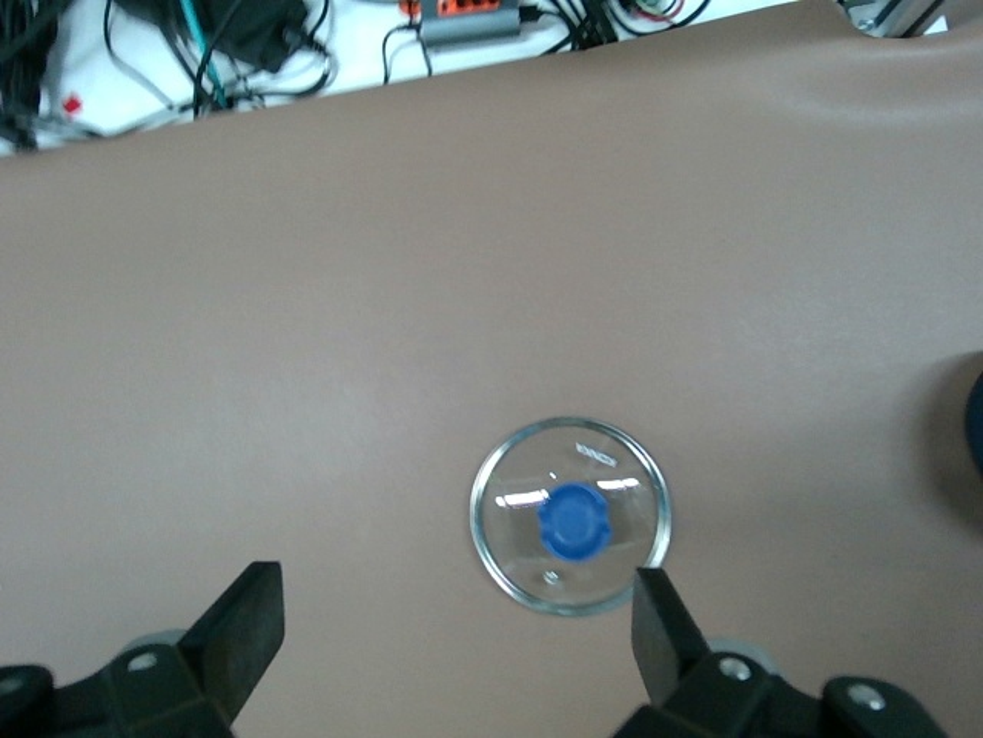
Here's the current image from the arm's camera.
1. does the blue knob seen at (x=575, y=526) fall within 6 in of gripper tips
no
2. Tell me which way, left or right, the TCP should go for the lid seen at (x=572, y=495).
right
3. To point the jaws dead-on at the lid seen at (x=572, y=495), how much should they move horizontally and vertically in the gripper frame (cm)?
right: 7.0, down: 6.1
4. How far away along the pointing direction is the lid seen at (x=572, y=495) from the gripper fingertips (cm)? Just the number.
30.8
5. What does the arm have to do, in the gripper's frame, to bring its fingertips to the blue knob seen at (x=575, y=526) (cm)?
right: 7.2, down: 8.5, forward: 30.3
